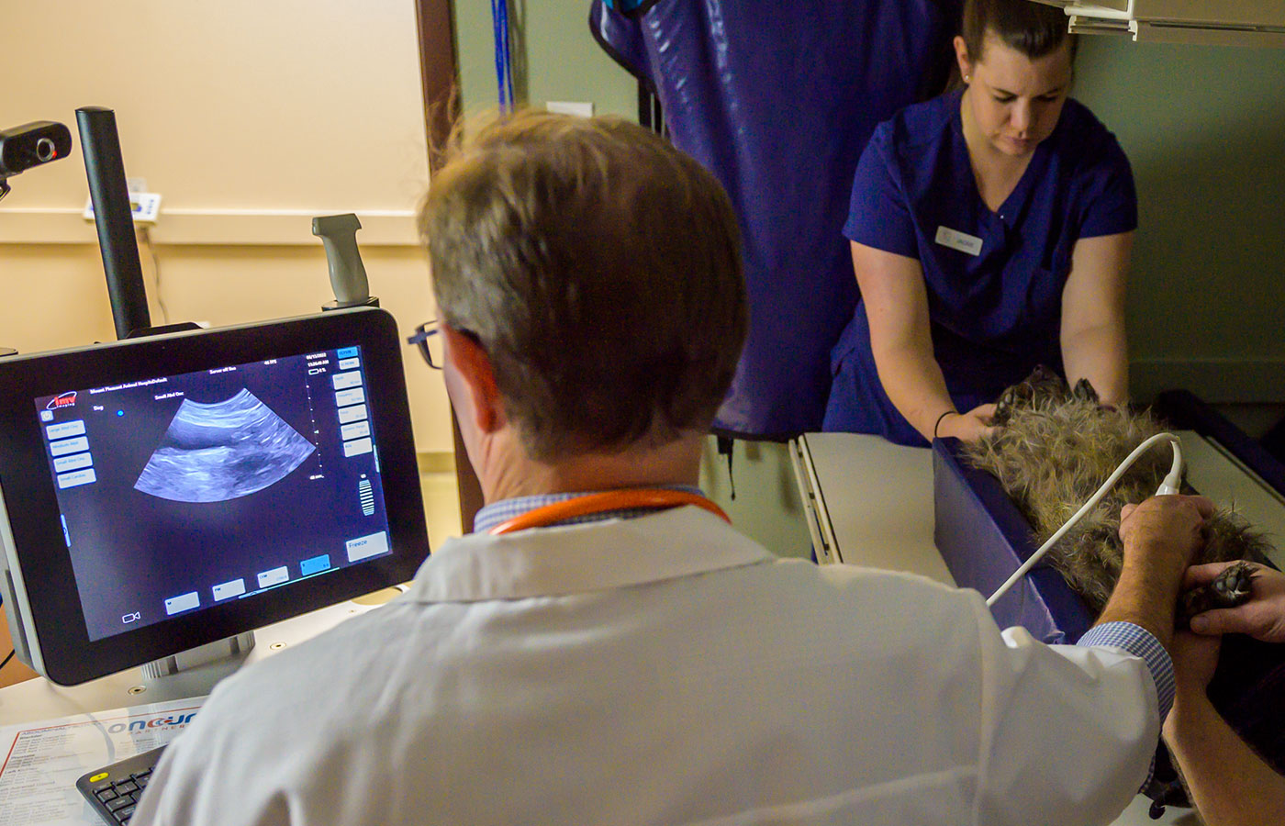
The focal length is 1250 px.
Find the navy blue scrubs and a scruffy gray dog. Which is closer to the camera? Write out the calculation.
Navy blue scrubs: at (976, 253), depth ≈ 179.5 cm
Scruffy gray dog: at (1073, 468), depth ≈ 126.3 cm
Depths: 126.3 < 179.5
Answer: scruffy gray dog
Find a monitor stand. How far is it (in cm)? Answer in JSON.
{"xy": [199, 656], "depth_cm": 124.9}
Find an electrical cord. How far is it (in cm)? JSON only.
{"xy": [1096, 497], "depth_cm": 116.6}
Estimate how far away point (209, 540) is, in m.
1.145
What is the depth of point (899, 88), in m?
2.054
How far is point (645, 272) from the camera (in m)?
0.798
